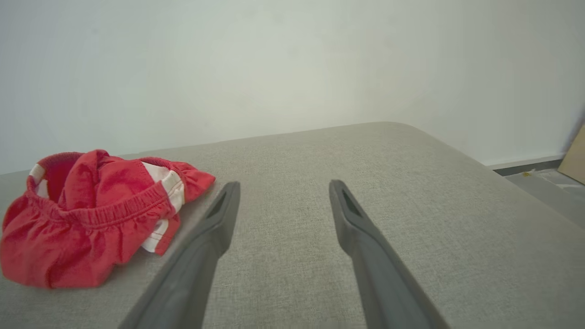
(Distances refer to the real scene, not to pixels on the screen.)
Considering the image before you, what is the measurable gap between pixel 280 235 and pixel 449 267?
15.8 centimetres

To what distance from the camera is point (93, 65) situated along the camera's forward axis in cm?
52.3

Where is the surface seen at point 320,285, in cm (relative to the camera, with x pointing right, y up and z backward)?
(2.3, -8.7, -18.9)

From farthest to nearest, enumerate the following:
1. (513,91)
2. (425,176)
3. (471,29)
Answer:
1. (513,91)
2. (471,29)
3. (425,176)

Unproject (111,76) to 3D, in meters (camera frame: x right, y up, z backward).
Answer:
(-0.457, 0.267, -0.539)

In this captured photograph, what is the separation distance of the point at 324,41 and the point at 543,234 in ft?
1.867

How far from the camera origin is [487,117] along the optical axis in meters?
0.713

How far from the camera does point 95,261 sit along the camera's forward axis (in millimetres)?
189

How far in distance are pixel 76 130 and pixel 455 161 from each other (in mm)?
890

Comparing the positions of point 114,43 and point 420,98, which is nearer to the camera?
point 114,43

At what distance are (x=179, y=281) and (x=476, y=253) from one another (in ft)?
0.820

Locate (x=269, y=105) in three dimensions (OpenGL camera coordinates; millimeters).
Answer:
(-68, 216, -622)

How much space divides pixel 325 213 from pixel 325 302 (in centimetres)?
9.8

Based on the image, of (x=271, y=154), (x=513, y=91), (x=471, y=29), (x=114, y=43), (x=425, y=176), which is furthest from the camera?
(x=513, y=91)

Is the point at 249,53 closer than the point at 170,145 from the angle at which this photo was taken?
Yes

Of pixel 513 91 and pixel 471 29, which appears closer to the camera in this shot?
pixel 471 29

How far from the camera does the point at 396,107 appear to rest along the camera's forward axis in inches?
26.26

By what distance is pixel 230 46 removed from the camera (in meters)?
0.545

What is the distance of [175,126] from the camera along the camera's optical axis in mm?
618

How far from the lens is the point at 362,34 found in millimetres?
566

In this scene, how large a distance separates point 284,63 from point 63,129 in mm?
630

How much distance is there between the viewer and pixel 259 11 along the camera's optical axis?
51.8 cm

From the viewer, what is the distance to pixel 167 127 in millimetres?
617
